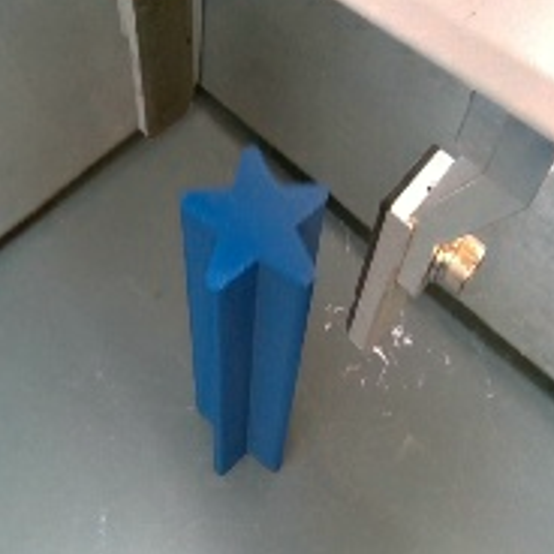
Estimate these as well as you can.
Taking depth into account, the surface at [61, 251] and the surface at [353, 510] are 18.0 centimetres apart.
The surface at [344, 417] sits 21.9 centimetres from the camera.
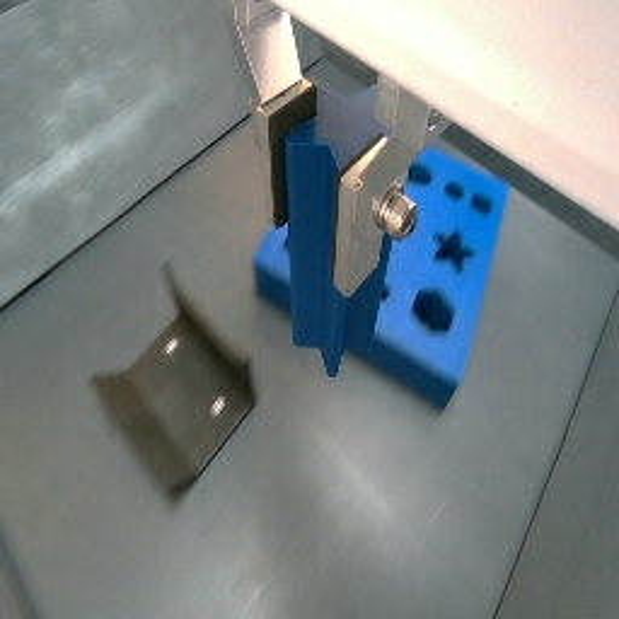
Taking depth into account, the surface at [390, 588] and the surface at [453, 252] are 27.5 centimetres apart.
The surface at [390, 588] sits 32.1 centimetres from the camera.
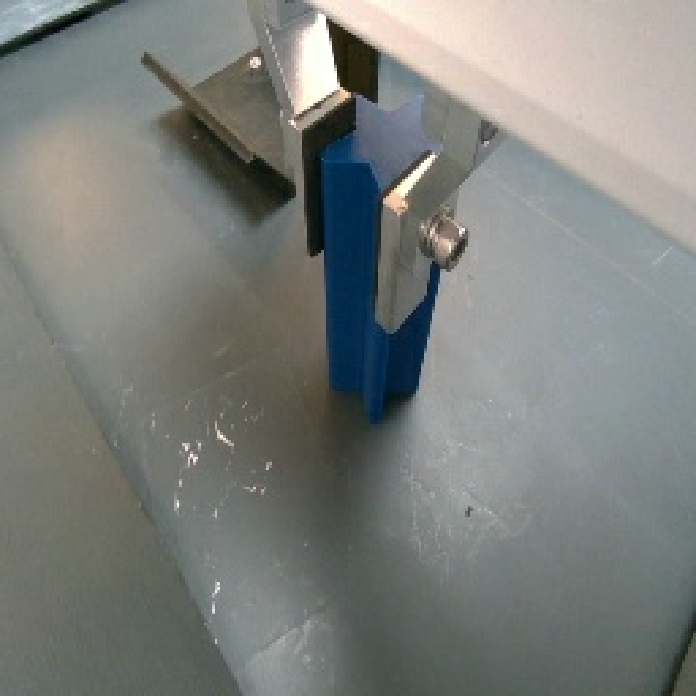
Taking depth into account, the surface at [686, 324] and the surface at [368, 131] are 19.7 centimetres apart.
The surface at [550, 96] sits 6.5 centimetres from the camera.
